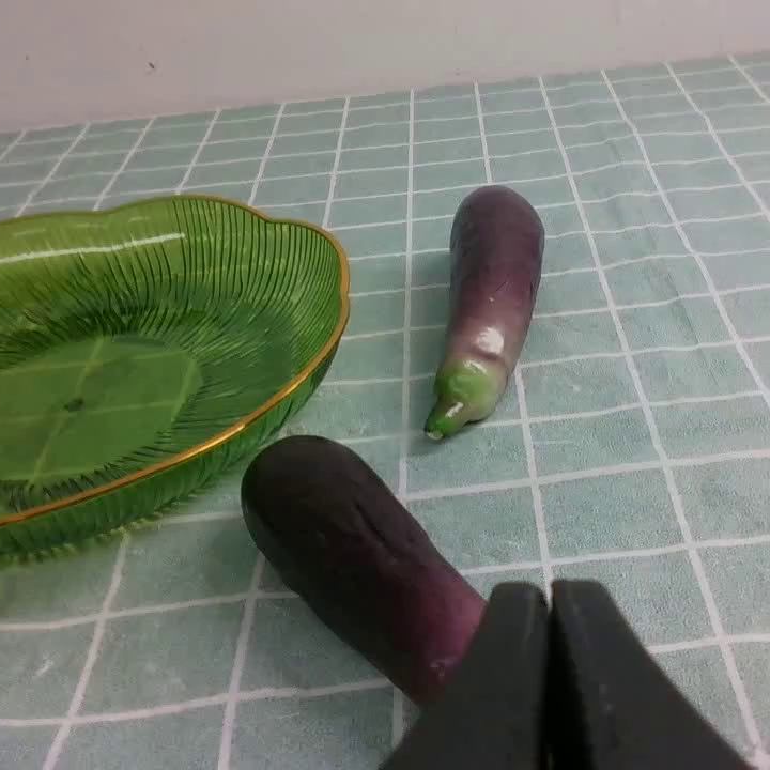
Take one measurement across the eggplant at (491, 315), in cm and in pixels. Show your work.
Actual size ≈ 3.4 cm
Edges: (450, 310), (529, 321)
Size in pixels = √((529 - 450)² + (321 - 310)²) = 80 px
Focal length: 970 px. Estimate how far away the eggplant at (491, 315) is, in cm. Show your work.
Depth = focal length · actual size / size in pixels = 970 · 3.4 / 80 = 41.2 cm
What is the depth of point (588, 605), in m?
0.107
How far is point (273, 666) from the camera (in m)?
0.296
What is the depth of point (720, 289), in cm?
46.1
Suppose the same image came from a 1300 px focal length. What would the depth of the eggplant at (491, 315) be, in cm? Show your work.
Depth = focal length · actual size / size in pixels = 1300 · 3.4 / 80 = 55.2 cm
